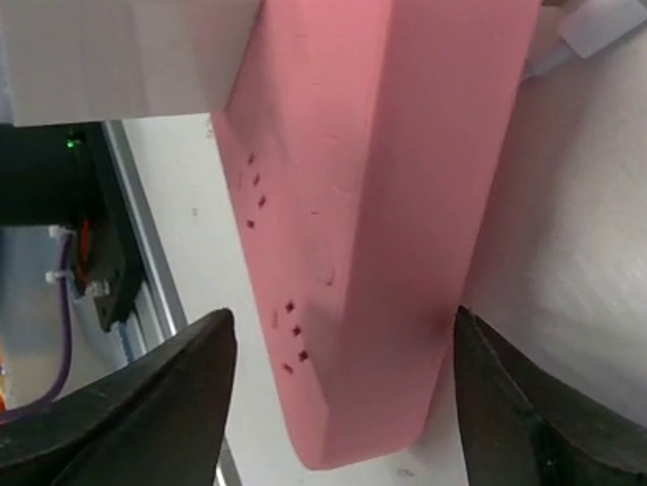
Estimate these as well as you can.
Q1. From the camera's point of view, is point (55, 173) more than 0.9m away?
[1] Yes
[2] No
A1. [2]

Q2. Is point (473, 147) more distant from the camera than 0.2m?
[1] Yes
[2] No
A2. [2]

Q3. How far off is point (308, 213) from point (459, 345)?
[1] 0.043m
[2] 0.021m
A3. [1]

